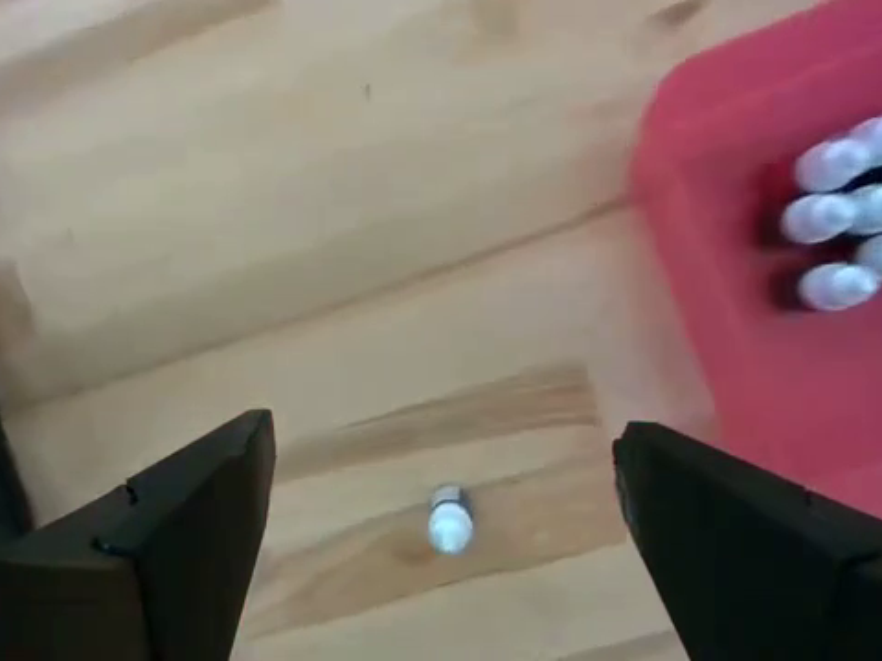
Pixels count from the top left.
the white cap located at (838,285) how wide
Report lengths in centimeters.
1.7 centimeters.

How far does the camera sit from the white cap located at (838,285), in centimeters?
22.2 centimeters.

